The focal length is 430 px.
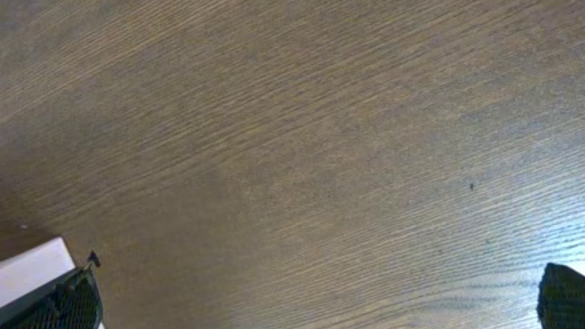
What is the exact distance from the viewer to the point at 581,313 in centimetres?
8.0

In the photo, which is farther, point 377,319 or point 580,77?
point 377,319

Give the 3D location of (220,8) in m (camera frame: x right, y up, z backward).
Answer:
(-0.054, 0.117, -0.318)

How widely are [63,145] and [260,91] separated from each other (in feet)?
0.578

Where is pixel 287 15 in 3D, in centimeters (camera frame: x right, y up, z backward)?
(-0.4, 10.9, -30.8)

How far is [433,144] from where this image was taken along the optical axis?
30.4cm

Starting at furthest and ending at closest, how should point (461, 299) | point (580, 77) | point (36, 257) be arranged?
point (36, 257) > point (461, 299) > point (580, 77)

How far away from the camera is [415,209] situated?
31.5 cm

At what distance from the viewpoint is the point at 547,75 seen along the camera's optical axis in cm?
28.1

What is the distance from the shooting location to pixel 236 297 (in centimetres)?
35.7

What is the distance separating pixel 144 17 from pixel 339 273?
0.811 feet

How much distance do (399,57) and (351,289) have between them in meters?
0.177

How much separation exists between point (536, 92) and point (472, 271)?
5.29 inches

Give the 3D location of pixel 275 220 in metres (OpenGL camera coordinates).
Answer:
(-0.013, -0.043, -0.338)

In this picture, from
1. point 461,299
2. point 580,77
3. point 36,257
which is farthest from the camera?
point 36,257

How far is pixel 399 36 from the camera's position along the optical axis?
0.969ft

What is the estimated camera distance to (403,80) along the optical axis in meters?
0.300

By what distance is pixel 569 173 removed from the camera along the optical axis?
0.949 feet

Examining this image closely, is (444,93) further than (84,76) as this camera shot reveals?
No

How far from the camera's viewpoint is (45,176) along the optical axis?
37.3 cm

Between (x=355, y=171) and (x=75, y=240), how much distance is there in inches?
9.66

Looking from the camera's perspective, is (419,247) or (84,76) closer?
(419,247)

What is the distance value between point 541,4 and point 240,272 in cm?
29.3
